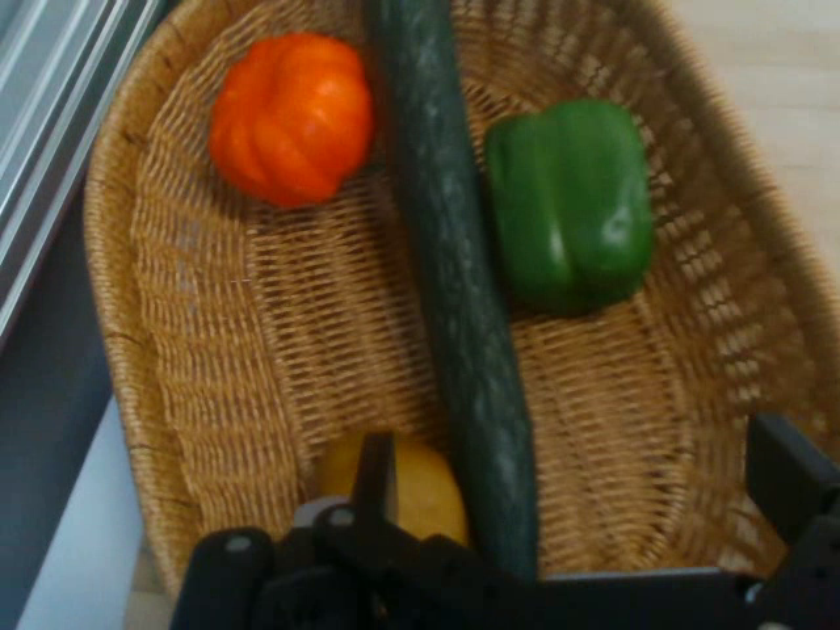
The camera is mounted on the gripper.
In the robot's view, is the orange-red pepper located at (293, 112) narrower than 0.1m?
Answer: Yes
To get to the orange-red pepper located at (293, 112), does the woven wicker basket located at (264, 327) need to travel up or down in the frame?
Answer: Up
Hey, quick question: would the green bell pepper located at (567, 167) be too wide for the gripper if the fingers open to 0.2m?
Answer: No
